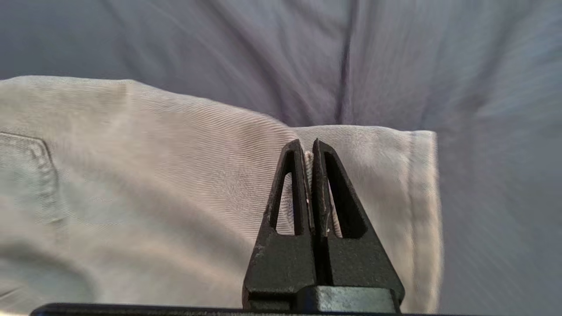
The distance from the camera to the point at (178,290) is 22 centimeters.
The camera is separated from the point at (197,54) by 30 centimeters.
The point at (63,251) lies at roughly 24 centimeters from the camera.
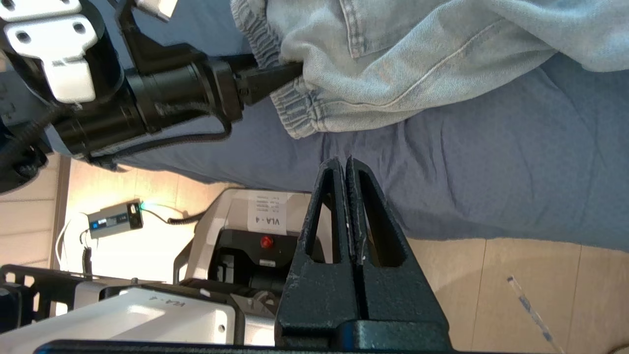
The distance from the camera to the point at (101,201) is 132 centimeters.
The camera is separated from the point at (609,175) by 28 centimeters.
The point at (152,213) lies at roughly 124 centimeters from the camera.
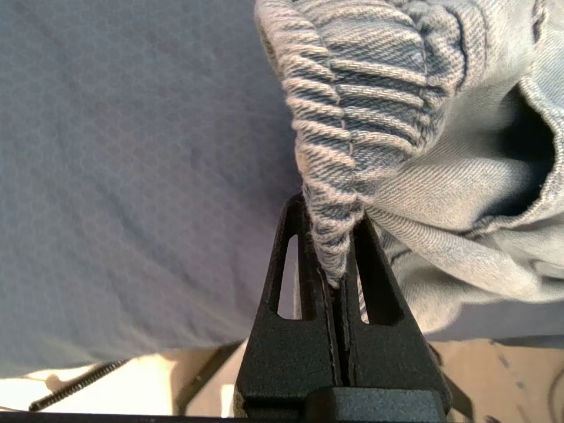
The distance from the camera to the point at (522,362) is 108 centimeters.
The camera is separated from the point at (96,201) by 22 centimeters.
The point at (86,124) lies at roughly 22 centimeters from the camera.
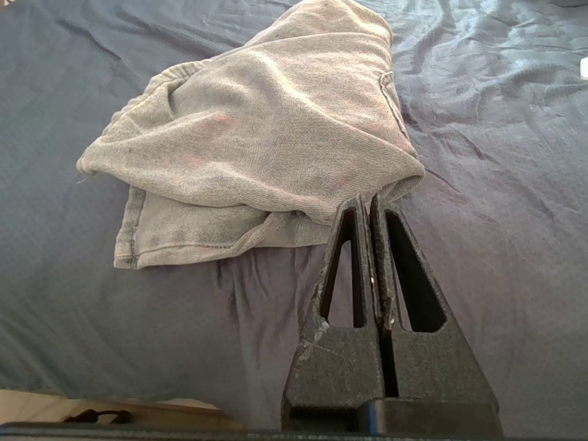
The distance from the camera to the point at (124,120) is 32 centimeters.
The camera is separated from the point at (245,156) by 27 centimeters.
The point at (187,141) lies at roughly 28 centimeters from the camera.
